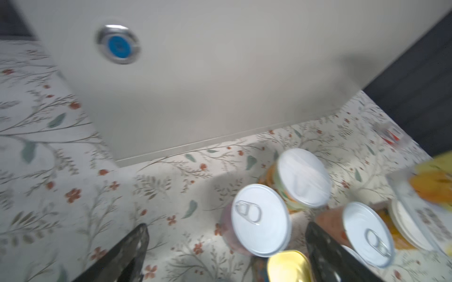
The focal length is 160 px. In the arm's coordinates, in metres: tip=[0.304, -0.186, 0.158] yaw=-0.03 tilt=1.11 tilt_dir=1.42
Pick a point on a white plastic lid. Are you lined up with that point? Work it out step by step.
White plastic lid: at (303, 173)
Going straight down, the gripper lands at: (198, 250)
Offset right in the picture ≈ 0.120 m
Offset up in the picture ≈ 0.075 m
Picture right, in the arm's axes = (cos(yaw), sin(yaw)) = (cos(-0.03), sin(-0.03)) = (1.000, -0.030)
Picture up, in the arm's axes = (-sin(yaw), cos(yaw)) = (0.030, 1.000)
Move = offset right * picture right + offset up * picture up = 0.120 * (1.000, -0.030) + 0.075 * (0.030, 1.000) = (0.122, 0.071) m
Target = tip + move = (0.304, -0.186) + (0.122, 0.071) = (0.426, -0.115) m
Distance to move = sqrt(0.122^2 + 0.071^2) = 0.141 m
Lined up (within 0.02 m)? 0.141 >= 0.02, so no
